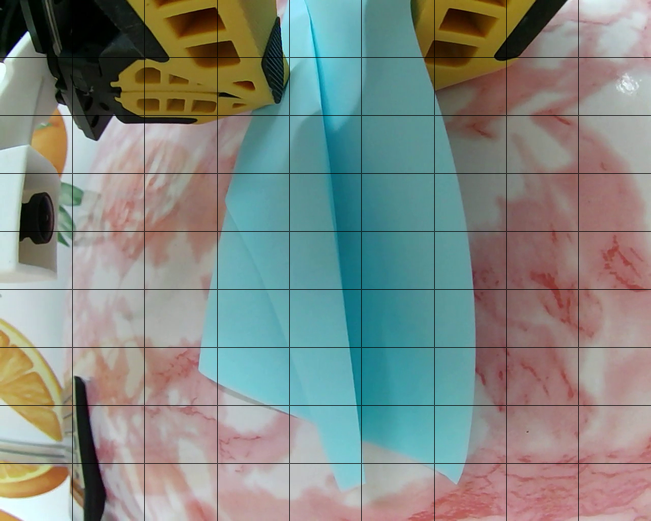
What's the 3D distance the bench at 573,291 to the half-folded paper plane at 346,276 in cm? 5.4 cm.
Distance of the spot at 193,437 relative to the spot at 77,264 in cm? 36.2 cm.
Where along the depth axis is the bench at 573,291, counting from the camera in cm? 5.5 cm.
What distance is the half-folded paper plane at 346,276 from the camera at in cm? 8.6 cm.
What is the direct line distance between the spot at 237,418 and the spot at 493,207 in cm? 10.1 cm.
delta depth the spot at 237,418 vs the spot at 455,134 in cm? 2.8 cm.
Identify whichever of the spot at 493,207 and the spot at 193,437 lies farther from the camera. The spot at 193,437.
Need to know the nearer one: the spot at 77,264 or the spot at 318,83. The spot at 318,83.
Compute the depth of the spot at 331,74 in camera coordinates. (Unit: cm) 9.5 cm.
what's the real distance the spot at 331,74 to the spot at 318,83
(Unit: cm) 0.6 cm.
